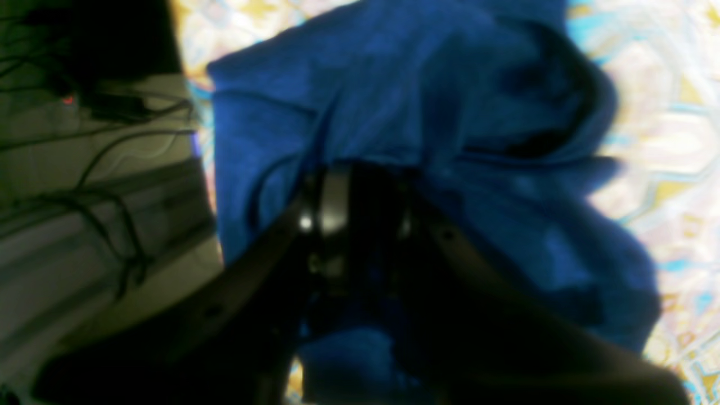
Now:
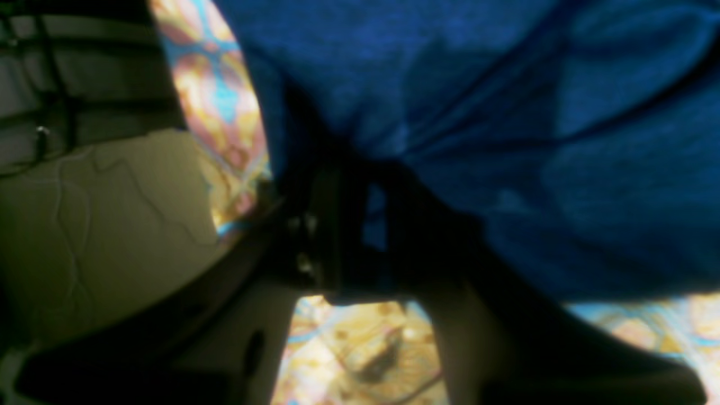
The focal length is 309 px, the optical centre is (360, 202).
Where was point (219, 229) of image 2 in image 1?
hidden
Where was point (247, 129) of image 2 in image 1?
hidden
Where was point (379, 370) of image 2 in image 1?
out of view
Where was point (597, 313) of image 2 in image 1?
out of view
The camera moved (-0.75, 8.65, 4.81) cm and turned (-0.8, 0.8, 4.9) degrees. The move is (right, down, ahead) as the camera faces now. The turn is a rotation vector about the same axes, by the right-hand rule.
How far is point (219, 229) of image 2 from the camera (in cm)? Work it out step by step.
Same point in image 1: hidden, so can't triangulate
Estimated depth ≈ 17.4 cm
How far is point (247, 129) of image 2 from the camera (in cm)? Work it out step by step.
Same point in image 1: hidden, so can't triangulate
Estimated depth ≈ 15.1 cm
